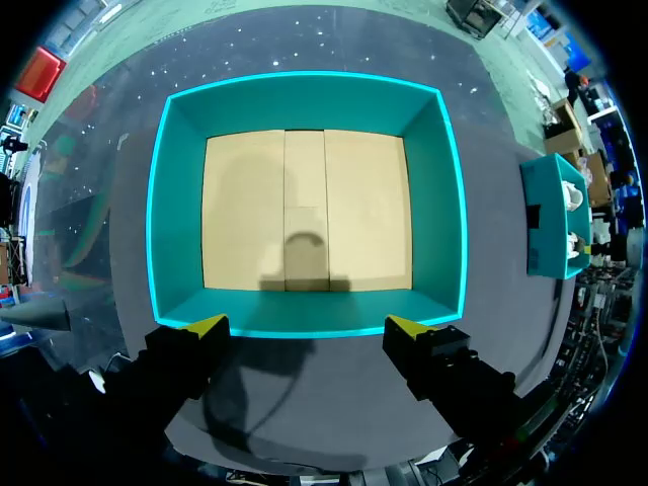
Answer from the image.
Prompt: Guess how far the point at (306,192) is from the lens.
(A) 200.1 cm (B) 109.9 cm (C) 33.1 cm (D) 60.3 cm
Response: C

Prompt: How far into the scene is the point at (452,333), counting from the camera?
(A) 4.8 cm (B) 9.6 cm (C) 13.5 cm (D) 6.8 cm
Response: D

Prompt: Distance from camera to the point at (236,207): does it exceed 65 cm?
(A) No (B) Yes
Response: A

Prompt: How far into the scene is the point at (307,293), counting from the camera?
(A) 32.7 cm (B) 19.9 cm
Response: A

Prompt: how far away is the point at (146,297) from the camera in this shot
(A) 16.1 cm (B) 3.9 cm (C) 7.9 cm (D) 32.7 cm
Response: D

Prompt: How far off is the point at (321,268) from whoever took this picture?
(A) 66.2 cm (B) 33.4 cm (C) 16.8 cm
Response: B

